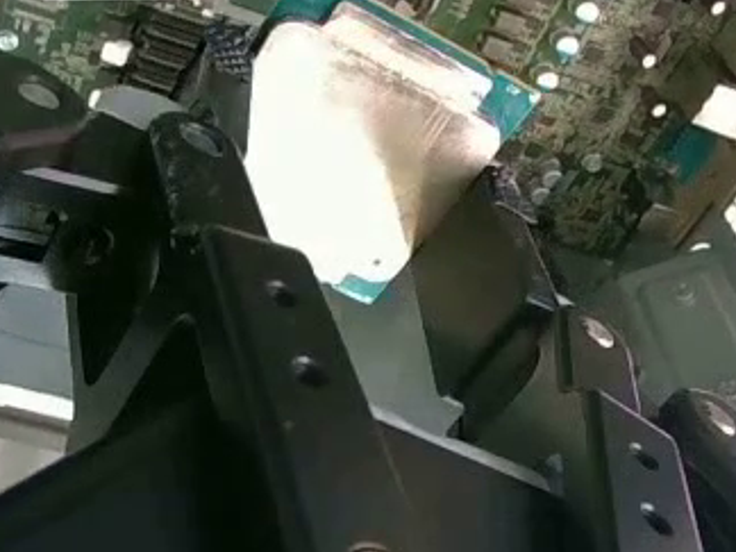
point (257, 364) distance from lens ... 8 cm
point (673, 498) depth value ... 9 cm
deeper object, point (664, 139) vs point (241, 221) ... point (664, 139)
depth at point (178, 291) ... 9 cm
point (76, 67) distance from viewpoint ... 32 cm
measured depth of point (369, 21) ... 13 cm
